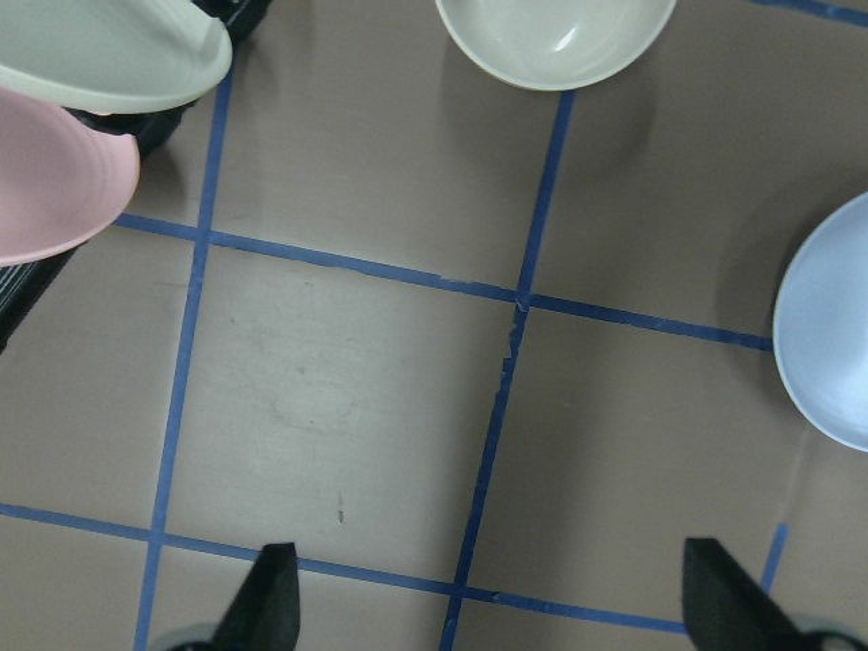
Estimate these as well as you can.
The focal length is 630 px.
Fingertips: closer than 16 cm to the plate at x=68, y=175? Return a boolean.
false

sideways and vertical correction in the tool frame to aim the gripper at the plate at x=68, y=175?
left by 25.8 cm and up by 12.8 cm

